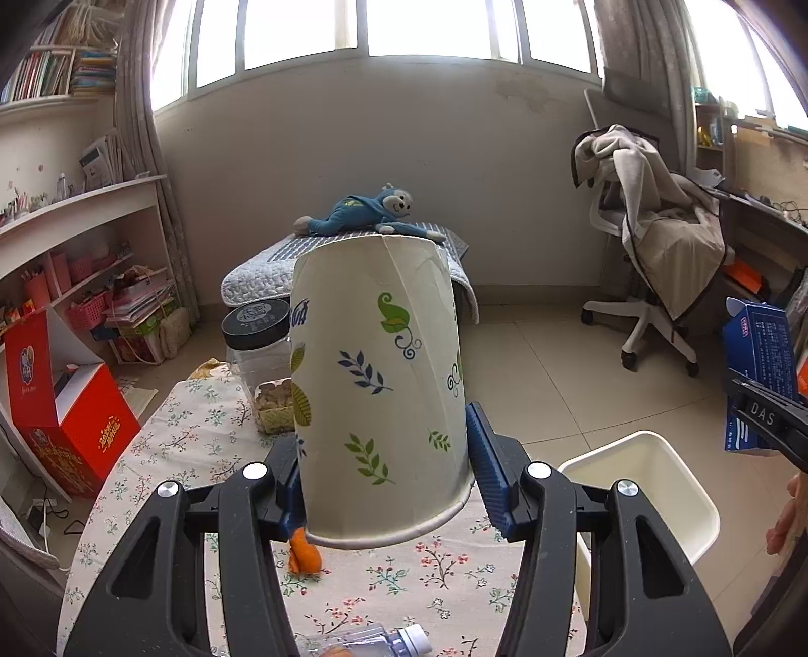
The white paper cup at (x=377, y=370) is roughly 5.1 cm across.
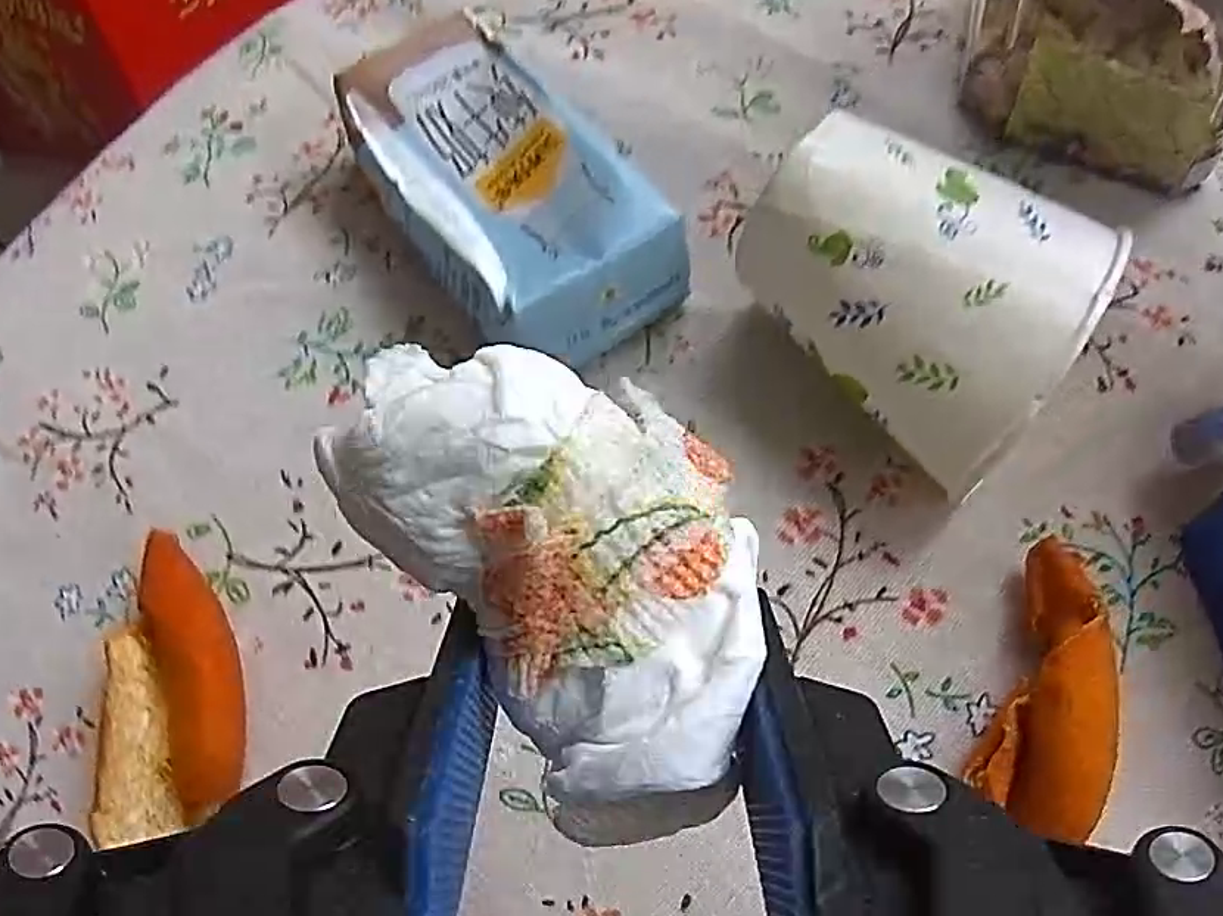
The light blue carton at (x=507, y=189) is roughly 6.0 cm across.
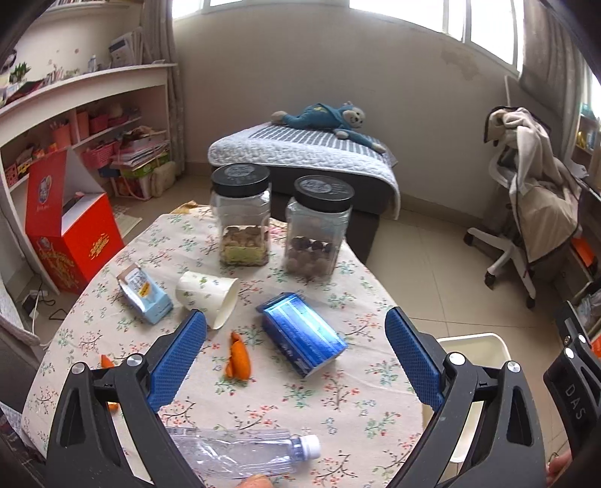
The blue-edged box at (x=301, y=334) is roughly 6.9 cm across.
